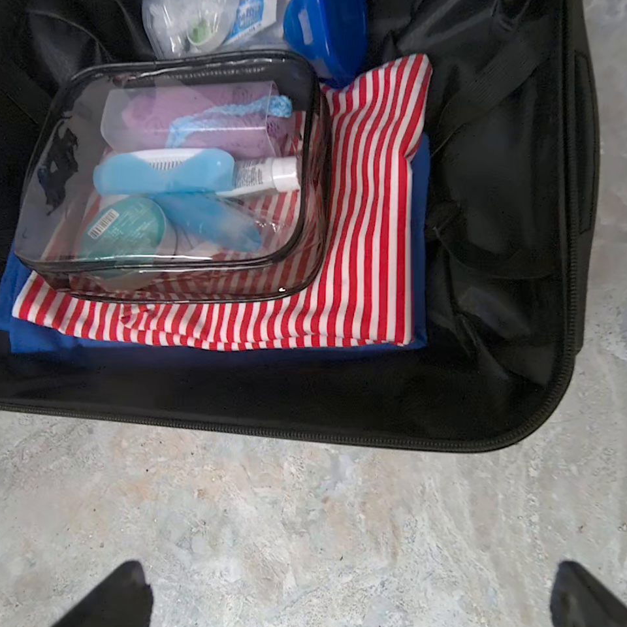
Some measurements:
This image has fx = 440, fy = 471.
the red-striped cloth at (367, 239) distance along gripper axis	7.3 in
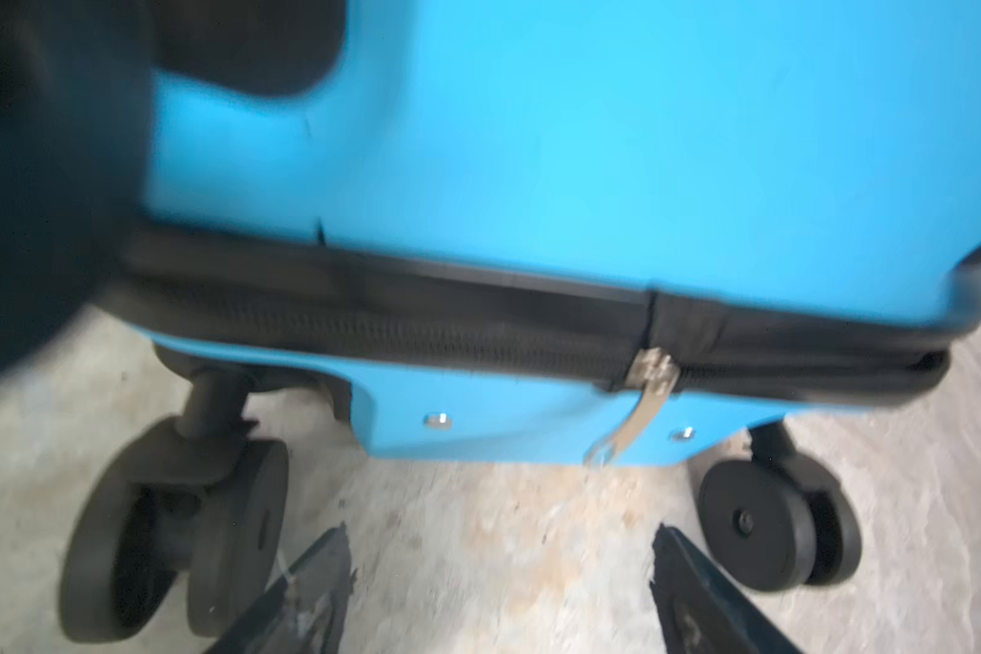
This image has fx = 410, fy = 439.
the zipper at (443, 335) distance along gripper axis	1.1 in
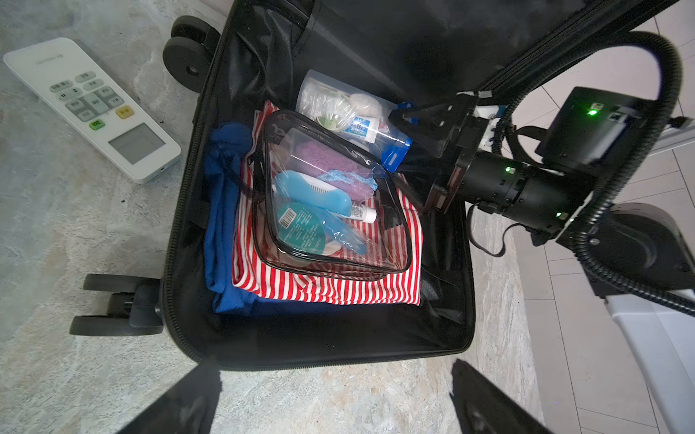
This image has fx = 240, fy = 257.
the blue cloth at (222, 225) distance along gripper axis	4.6 in
